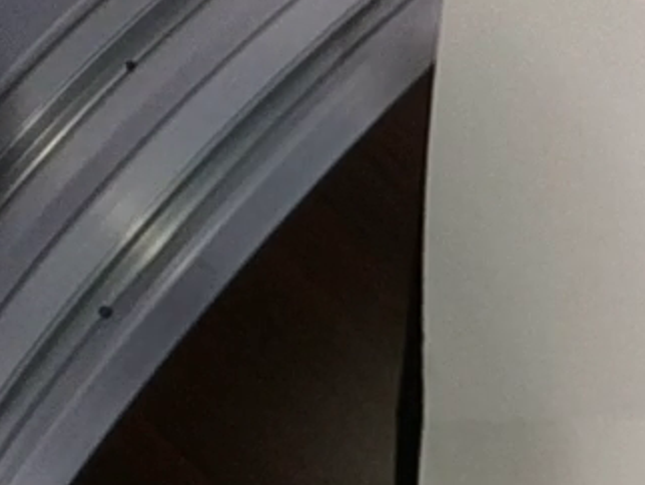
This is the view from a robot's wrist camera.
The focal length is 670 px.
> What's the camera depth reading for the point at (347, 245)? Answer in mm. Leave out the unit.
104
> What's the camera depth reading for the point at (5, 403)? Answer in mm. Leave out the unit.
92
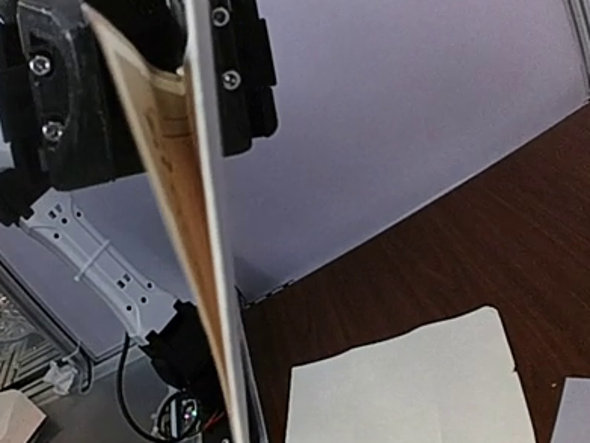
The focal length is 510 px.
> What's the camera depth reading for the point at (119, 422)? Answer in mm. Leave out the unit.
661
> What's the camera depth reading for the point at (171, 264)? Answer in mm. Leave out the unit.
751
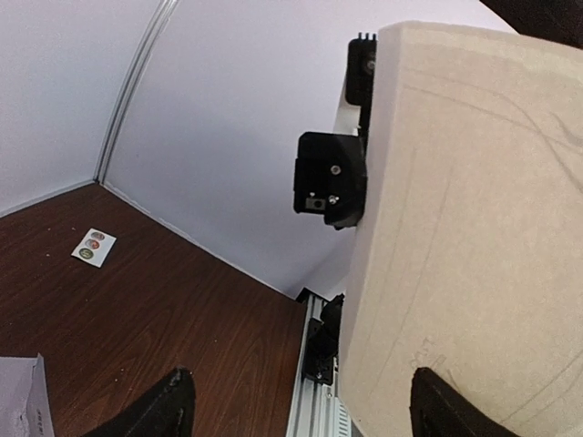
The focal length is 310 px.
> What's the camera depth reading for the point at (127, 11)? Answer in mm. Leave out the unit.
524
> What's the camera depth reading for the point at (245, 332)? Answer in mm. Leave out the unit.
594
